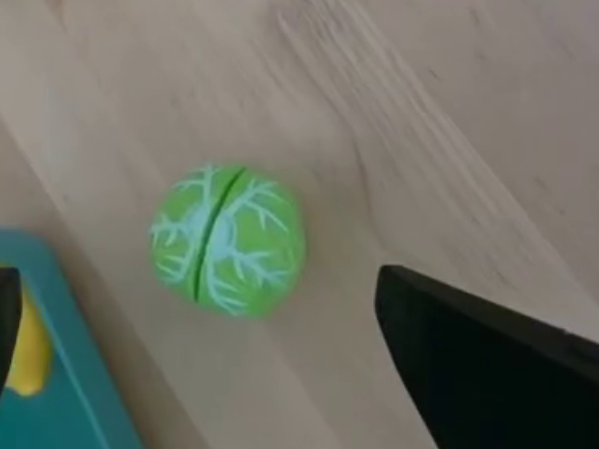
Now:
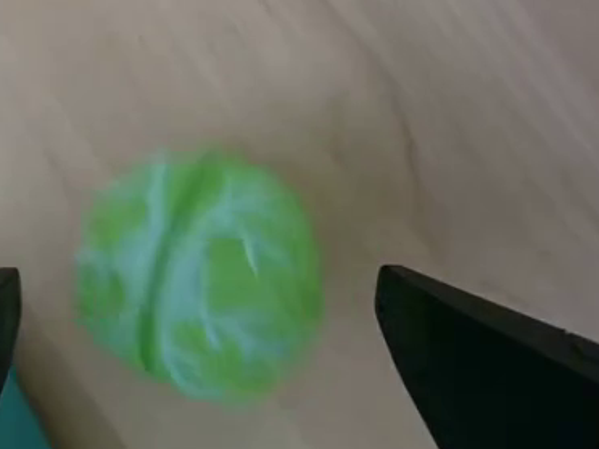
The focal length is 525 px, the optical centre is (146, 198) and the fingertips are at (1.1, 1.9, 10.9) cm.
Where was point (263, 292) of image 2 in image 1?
[271, 242]
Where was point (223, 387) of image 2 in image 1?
[243, 302]
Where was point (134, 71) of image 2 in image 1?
[187, 116]
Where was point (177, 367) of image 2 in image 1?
[216, 289]
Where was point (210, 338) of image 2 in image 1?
[237, 269]
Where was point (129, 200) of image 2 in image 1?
[190, 187]
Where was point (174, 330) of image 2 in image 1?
[215, 266]
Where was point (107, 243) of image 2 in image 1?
[174, 215]
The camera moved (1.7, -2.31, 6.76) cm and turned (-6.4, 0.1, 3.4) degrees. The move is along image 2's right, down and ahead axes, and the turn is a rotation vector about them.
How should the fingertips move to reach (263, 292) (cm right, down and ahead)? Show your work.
Match in image 1: (271, 242)
Lens distortion: small
With the camera's turn undone = (271, 242) rotated by (6.4, -0.1, -3.4) degrees = (270, 176)
Shift in y = 176 - 292 = -116 px
Pixels from centre = 176 - 198 = -22 px
Depth = (focal length * move down - pixels from centre * move ahead) / shift = (525 * (-2.31) - (-22) * 6.76) / (-116) = (-1212.75 - (-148.72)) / (-116) = -1064.03 / (-116) = 9.2 cm
Right of the camera = (x - centre x) * depth / focal length = (263 - 146) * 9.2 / 525 = 2.1 cm
Down from the camera = (y - centre y) * depth / focal length = (292 - 198) * 9.2 / 525 = 1.6 cm
Offset = (right, down, depth) - fingertips = (2.1, 1.6, 9.2) - (1.1, 1.9, 10.9) = (1.0, -0.3, -1.7) cm
Is that point where the fingertips would close? yes
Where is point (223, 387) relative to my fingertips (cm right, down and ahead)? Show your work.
Match in image 1: (243, 302)
Lens distortion: small
With the camera's turn undone = (243, 302) rotated by (6.4, -0.1, -3.4) degrees = (245, 236)
Shift in y = 236 - 387 = -151 px
Pixels from centre = 236 - 198 = 38 px
Depth = (focal length * move down - pixels from centre * move ahead) / shift = (525 * (-2.31) - 38 * 6.76) / (-151) = (-1212.75 - 256.88) / (-151) = -1469.63 / (-151) = 9.7 cm
Right of the camera = (x - centre x) * depth / focal length = (223 - 146) * 9.7 / 525 = 1.4 cm
Down from the camera = (y - centre y) * depth / focal length = (387 - 198) * 9.7 / 525 = 3.5 cm
Offset = (right, down, depth) - fingertips = (1.4, 3.5, 9.7) - (1.1, 1.9, 10.9) = (0.3, 1.6, -1.2) cm
Is that point where the fingertips would close? maybe
